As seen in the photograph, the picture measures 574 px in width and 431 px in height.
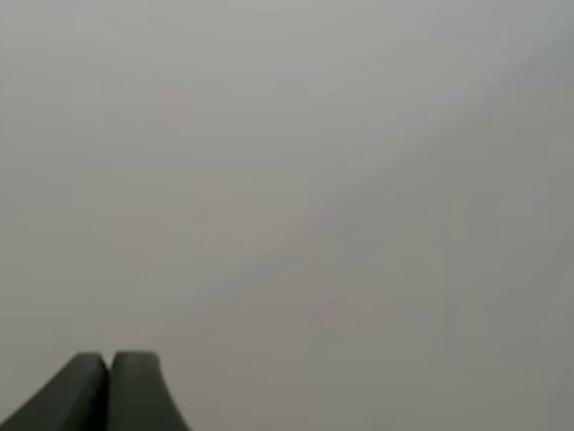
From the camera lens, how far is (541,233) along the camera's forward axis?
0.449 meters

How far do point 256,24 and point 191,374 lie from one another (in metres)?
0.206

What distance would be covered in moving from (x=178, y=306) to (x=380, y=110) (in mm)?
162

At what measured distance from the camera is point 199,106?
0.402 meters

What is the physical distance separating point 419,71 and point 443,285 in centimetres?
12.8

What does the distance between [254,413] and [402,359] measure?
0.093 metres

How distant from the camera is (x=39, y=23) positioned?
384 mm

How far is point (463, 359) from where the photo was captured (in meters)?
0.446

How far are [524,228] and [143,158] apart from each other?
23.0 centimetres

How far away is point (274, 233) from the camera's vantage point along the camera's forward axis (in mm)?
418

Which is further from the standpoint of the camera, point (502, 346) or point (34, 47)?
point (502, 346)

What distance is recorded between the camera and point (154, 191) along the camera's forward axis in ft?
1.328

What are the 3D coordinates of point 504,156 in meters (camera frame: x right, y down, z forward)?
(0.124, -0.035, 0.431)

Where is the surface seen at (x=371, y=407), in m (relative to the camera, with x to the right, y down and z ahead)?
(0.049, 0.114, 0.440)

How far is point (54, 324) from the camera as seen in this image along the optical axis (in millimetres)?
409

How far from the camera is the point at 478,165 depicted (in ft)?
1.410

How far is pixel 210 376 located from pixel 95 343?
7.0cm

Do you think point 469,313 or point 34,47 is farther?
point 469,313

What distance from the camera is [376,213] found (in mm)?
426

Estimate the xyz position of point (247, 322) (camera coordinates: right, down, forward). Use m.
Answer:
(-0.024, 0.063, 0.426)
